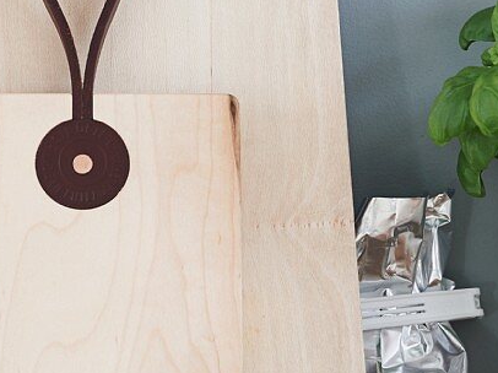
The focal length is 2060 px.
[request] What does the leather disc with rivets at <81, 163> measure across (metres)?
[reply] 0.05
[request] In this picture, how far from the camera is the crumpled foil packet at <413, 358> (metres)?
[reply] 1.14
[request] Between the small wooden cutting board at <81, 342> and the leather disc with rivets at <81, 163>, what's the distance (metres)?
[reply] 0.09
